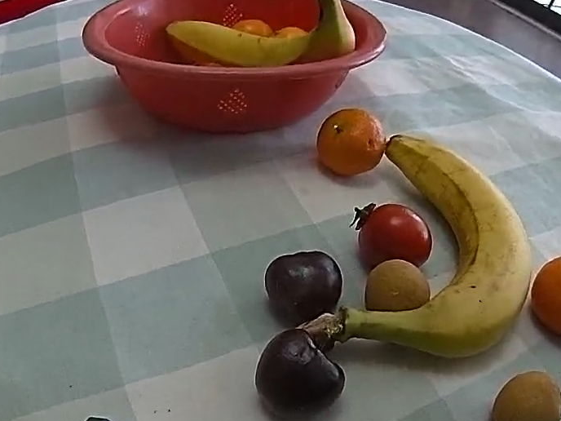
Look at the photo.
1. Which way would a fan aimed from the banana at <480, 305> at the tomato at <395, 232> push the air, right or left as seen by the camera?
left
2. To swap the tomato at <395, 232> and the dark purple fruit at <299, 378>, which way should someone at the camera slide the dark purple fruit at <299, 378>, right or left?
right
3. Which side border of the image, left or right, has more space between it and the banana?
left
